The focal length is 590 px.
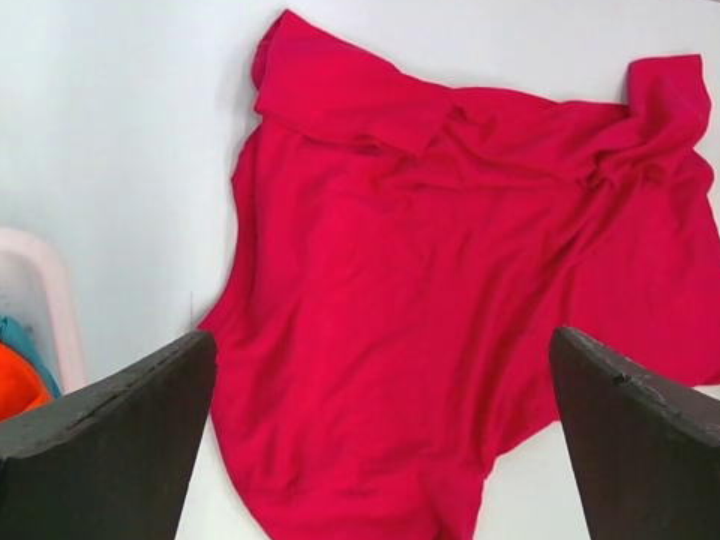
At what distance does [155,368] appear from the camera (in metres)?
0.114

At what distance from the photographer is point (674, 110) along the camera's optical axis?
0.600 meters

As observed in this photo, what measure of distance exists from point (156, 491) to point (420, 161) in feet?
1.500

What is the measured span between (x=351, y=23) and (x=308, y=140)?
0.451 feet

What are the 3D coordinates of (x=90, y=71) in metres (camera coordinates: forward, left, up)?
(0.487, 0.220, 0.163)

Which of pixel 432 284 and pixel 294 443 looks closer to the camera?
pixel 294 443

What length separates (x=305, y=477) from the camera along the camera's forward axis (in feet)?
1.505

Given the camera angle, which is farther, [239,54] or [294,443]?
[239,54]

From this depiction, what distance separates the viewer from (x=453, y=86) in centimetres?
57.5

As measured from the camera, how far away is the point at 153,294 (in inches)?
18.36

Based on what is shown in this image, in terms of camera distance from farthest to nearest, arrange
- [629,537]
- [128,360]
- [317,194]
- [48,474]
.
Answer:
[317,194] > [128,360] > [629,537] > [48,474]

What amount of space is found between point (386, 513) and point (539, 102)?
417 mm

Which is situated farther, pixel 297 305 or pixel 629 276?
pixel 629 276

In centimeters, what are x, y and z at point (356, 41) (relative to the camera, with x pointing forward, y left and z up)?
(55.6, 0.3, 21.7)

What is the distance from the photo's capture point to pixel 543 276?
55.3 cm

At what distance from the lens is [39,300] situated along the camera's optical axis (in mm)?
367

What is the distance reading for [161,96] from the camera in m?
0.498

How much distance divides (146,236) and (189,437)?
14.67 inches

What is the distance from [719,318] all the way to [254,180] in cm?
49.4

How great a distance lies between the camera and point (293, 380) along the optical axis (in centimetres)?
46.7

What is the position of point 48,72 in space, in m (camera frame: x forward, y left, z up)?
(0.478, 0.249, 0.158)

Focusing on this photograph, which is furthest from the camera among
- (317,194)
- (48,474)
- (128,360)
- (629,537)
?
(317,194)

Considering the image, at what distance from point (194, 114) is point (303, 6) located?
0.498 ft
